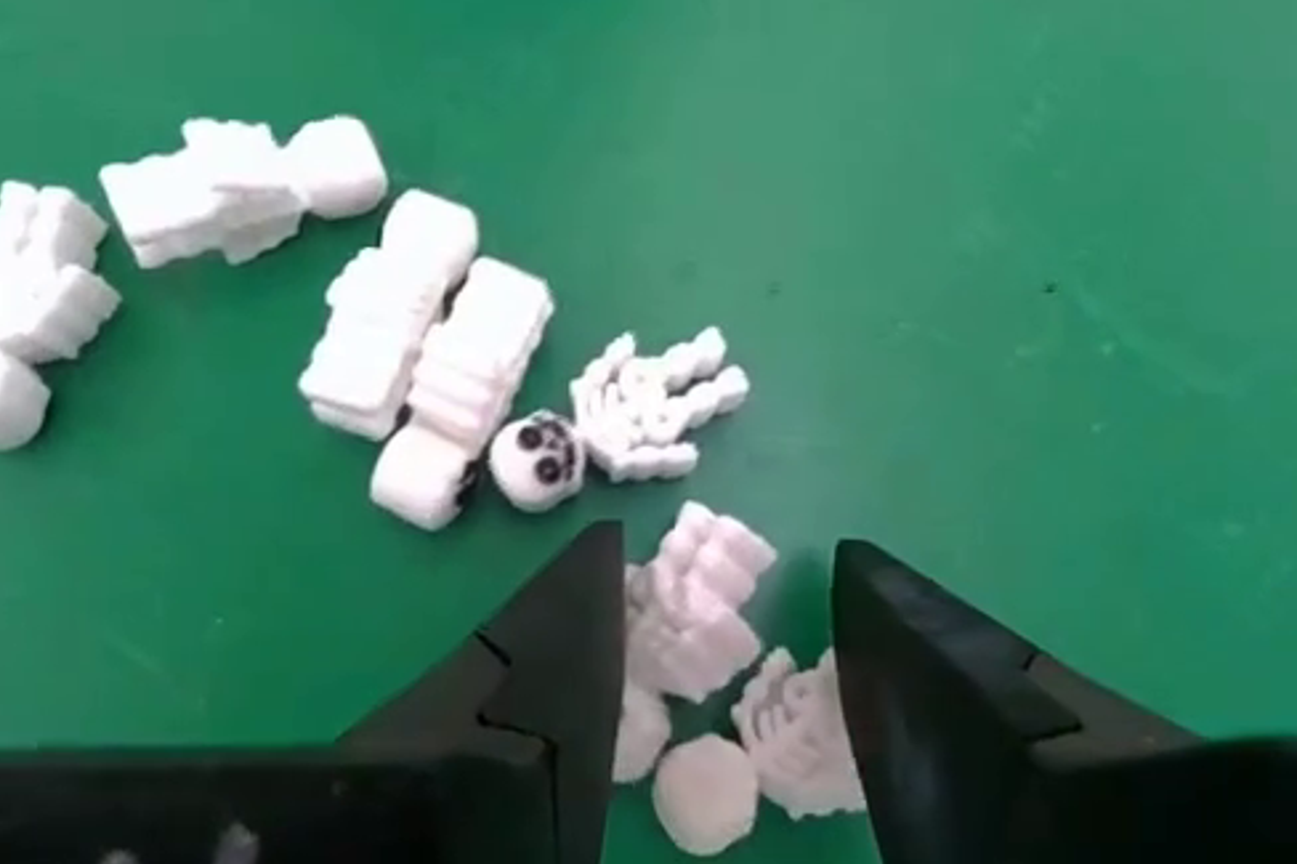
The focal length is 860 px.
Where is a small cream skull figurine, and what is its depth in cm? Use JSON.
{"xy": [535, 445], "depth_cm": 10.0}
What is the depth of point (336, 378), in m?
0.098
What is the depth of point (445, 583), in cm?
10.2
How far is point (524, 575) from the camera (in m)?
0.104
